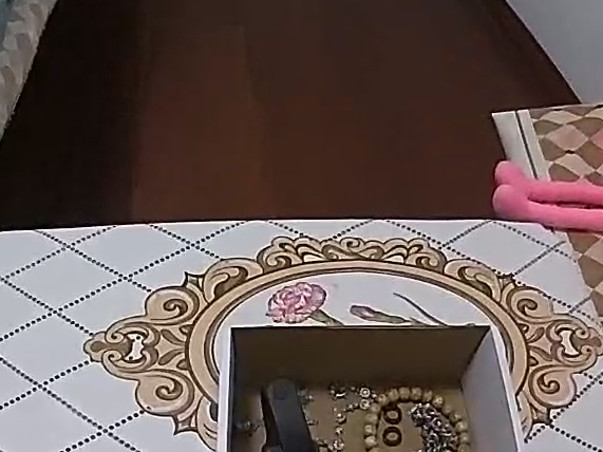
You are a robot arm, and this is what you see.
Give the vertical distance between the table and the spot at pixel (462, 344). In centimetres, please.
about 5.1 cm
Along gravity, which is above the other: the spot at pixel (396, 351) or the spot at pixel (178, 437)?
the spot at pixel (396, 351)
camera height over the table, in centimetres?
about 40.4 cm
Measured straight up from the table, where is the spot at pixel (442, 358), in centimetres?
about 3.6 cm
